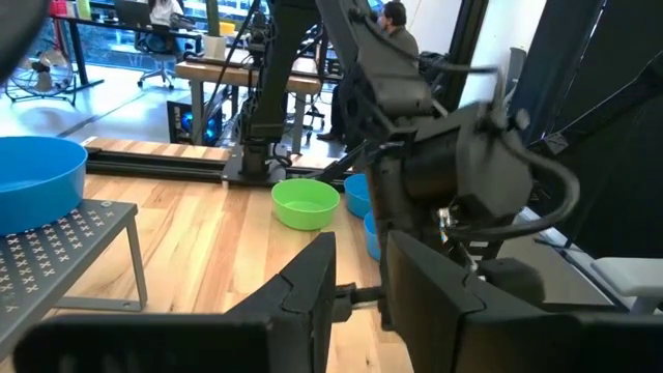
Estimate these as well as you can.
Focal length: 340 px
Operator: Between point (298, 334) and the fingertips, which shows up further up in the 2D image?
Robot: The fingertips
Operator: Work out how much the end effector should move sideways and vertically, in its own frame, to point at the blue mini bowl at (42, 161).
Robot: Left by 29.8 centimetres, down by 3.0 centimetres
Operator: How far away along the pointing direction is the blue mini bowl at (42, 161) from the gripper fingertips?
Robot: Approximately 22.0 centimetres
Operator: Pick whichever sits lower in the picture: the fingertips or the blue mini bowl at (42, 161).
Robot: The fingertips
